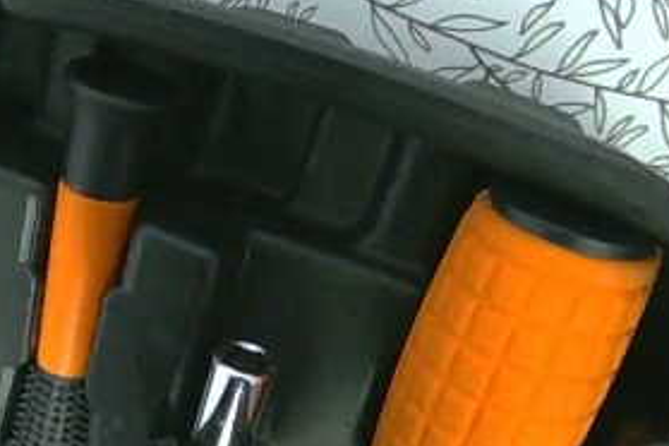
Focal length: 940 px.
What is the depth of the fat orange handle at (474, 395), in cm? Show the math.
Actual size ≈ 2.6 cm
Edge pixels: (399, 362), (580, 443)
Size in pixels = √((580 - 399)² + (443 - 362)²) = 198 px
Distance from the camera = focal length · actual size / size in pixels = 940 · 2.6 / 198 = 12.3 cm
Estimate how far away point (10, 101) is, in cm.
14.0
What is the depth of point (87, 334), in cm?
14.4
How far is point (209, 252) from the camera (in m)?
0.131
